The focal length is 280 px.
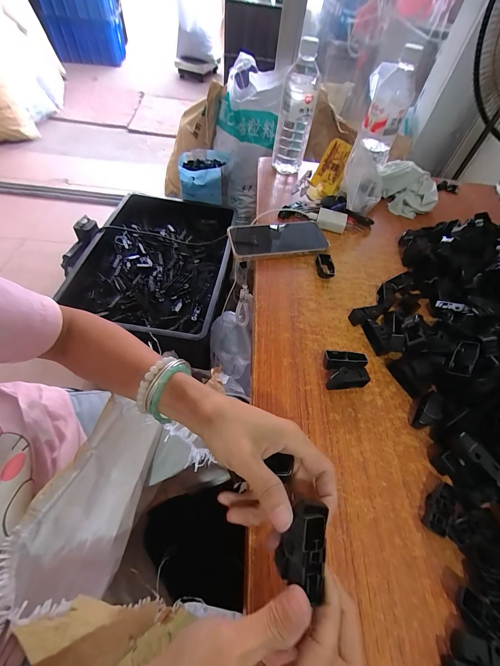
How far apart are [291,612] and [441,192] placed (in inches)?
31.87

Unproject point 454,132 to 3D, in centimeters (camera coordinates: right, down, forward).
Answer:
(93.5, -91.8, 130.2)

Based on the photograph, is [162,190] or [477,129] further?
[162,190]

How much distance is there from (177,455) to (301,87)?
2.237ft

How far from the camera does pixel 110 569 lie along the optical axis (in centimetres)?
30.3

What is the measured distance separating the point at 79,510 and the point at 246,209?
1164 mm

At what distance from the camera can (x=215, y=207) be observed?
1040mm

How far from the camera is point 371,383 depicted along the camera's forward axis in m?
0.356

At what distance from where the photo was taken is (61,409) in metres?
0.372

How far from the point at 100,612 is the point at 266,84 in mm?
1402

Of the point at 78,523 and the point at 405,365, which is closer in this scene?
the point at 78,523

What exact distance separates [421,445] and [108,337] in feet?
1.179

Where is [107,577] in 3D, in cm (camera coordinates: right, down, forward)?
(-15.0, 25.7, 29.9)

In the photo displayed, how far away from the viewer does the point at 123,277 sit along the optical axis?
860 mm

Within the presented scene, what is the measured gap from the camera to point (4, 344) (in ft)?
0.798

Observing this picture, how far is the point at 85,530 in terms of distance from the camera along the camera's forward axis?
0.957ft

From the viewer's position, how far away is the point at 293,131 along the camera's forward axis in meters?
0.567

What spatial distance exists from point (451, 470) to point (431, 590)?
0.105m

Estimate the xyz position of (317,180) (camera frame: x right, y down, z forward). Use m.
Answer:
(0.139, -0.314, 0.583)

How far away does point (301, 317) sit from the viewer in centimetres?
40.7

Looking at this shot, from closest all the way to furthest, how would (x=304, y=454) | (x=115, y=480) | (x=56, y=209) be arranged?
(x=304, y=454) → (x=115, y=480) → (x=56, y=209)

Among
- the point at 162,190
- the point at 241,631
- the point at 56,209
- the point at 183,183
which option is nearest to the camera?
the point at 241,631

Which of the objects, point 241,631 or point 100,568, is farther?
point 100,568
